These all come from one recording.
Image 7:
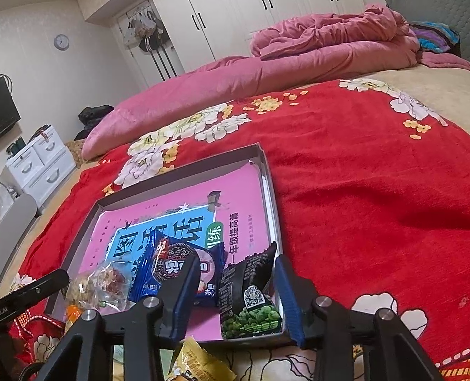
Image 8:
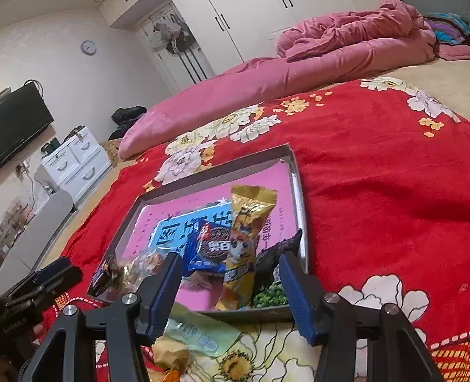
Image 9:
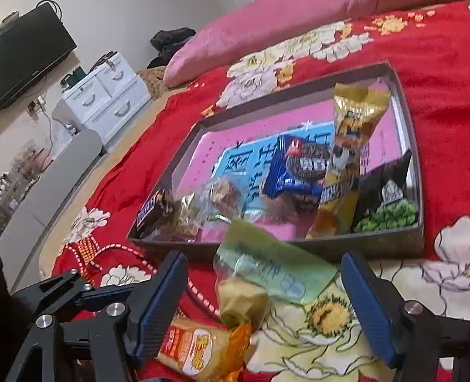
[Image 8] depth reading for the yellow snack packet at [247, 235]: 15.1 cm
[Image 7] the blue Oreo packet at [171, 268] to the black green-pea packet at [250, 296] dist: 6.8 cm
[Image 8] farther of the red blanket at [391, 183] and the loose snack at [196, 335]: the red blanket
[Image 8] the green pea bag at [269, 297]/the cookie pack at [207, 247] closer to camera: the green pea bag
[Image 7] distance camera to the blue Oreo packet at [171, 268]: 15.5 cm
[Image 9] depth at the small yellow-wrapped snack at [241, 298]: 17.0 cm
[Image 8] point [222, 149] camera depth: 42.1 cm
